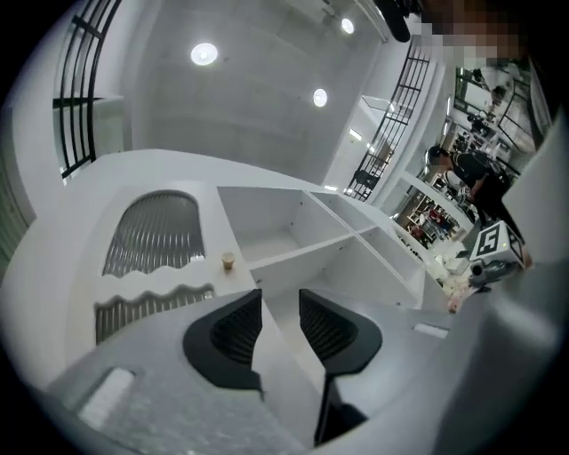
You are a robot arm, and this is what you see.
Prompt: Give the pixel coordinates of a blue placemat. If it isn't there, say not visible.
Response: not visible

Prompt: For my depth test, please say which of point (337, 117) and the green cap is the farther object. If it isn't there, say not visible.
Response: not visible

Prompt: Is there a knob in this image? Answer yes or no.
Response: Yes.

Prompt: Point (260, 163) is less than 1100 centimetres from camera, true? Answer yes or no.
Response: Yes.

